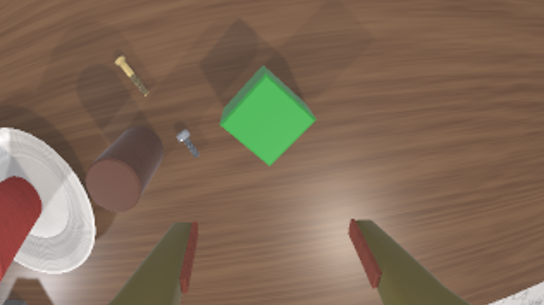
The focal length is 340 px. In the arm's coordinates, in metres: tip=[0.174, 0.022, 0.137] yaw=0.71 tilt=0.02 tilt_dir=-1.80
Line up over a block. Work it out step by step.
Block: pixel (265, 116)
Spot straight below the gripper: (262, 127)
Gap right in the picture: about 0.002 m
Gap up in the picture: about 0.007 m
Picture right, in the arm's axes = (cos(yaw), sin(yaw)) = (cos(0.71), sin(0.71)) = (0.758, 0.652)
Picture up, in the arm's axes = (-sin(yaw), cos(yaw)) = (-0.652, 0.758)
Move = gap right * picture right + gap up * picture up = 0.002 * (0.758, 0.652) + 0.007 * (-0.652, 0.758) = (-0.003, 0.007) m
Target = tip + move = (0.174, 0.022) + (-0.003, 0.007) = (0.171, 0.029) m
Length of the move = sqrt((-0.003)^2 + 0.007^2) = 0.008 m
Already lined up (within 0.02 m)? 0.008 < 0.02, so yes
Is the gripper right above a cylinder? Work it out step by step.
Cylinder: pixel (124, 169)
Spot straight below the gripper: (262, 127)
Gap right in the picture: about -0.080 m
Gap up in the picture: about -0.018 m
Picture right, in the arm's axes = (cos(yaw), sin(yaw)) = (cos(0.71), sin(0.71)) = (0.758, 0.652)
Picture up, in the arm's axes = (-sin(yaw), cos(yaw)) = (-0.652, 0.758)
Move = gap right * picture right + gap up * picture up = -0.080 * (0.758, 0.652) + (-0.018) * (-0.652, 0.758) = (-0.049, -0.066) m
Target = tip + move = (0.174, 0.022) + (-0.049, -0.066) = (0.125, -0.044) m
Length of the move = sqrt((-0.049)^2 + (-0.066)^2) = 0.082 m
Lined up (within 0.02 m)? 0.082 >= 0.02, so no
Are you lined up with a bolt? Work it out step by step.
Bolt: pixel (186, 142)
Spot straight below the gripper: (262, 127)
Gap right in the picture: about -0.052 m
Gap up in the picture: about -0.022 m
Picture right, in the arm's axes = (cos(yaw), sin(yaw)) = (cos(0.71), sin(0.71)) = (0.758, 0.652)
Picture up, in the arm's axes = (-sin(yaw), cos(yaw)) = (-0.652, 0.758)
Move = gap right * picture right + gap up * picture up = -0.052 * (0.758, 0.652) + (-0.022) * (-0.652, 0.758) = (-0.025, -0.051) m
Target = tip + move = (0.174, 0.022) + (-0.025, -0.051) = (0.149, -0.029) m
Length of the move = sqrt((-0.025)^2 + (-0.051)^2) = 0.057 m
Lined up (within 0.02 m)? 0.057 >= 0.02, so no
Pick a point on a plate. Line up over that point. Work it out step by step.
Plate: pixel (54, 186)
Spot straight below the gripper: (262, 127)
Gap right in the picture: about -0.176 m
Gap up in the picture: about -0.062 m
Picture right, in the arm's axes = (cos(yaw), sin(yaw)) = (cos(0.71), sin(0.71)) = (0.758, 0.652)
Picture up, in the arm's axes = (-sin(yaw), cos(yaw)) = (-0.652, 0.758)
Move = gap right * picture right + gap up * picture up = -0.176 * (0.758, 0.652) + (-0.062) * (-0.652, 0.758) = (-0.093, -0.162) m
Target = tip + move = (0.174, 0.022) + (-0.093, -0.162) = (0.081, -0.140) m
Length of the move = sqrt((-0.093)^2 + (-0.162)^2) = 0.187 m
Already lined up (within 0.02 m)? 0.187 >= 0.02, so no
